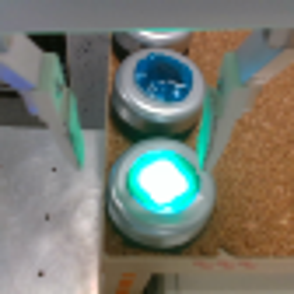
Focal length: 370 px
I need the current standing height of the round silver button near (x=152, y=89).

44 millimetres.

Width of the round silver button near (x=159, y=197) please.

62 millimetres.

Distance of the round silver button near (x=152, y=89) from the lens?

264 millimetres.

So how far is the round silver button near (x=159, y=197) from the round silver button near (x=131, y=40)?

145 millimetres.

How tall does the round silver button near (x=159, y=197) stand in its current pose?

38 millimetres.

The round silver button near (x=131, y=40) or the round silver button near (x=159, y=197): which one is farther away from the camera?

The round silver button near (x=131, y=40).

